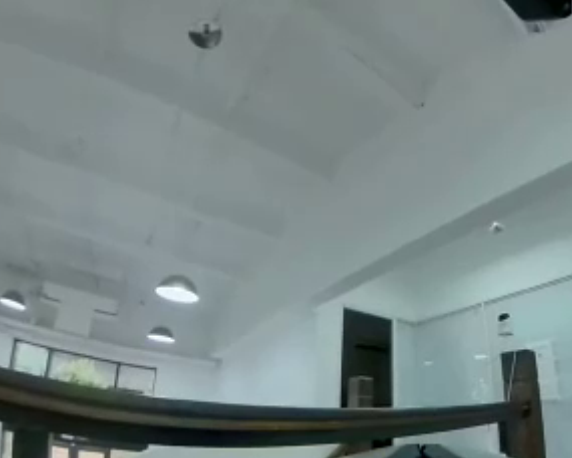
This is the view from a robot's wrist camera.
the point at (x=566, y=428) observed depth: 205cm.
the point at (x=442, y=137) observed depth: 275cm.
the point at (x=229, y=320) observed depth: 743cm.
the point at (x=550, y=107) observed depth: 173cm.
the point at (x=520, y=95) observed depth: 203cm.
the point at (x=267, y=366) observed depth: 564cm.
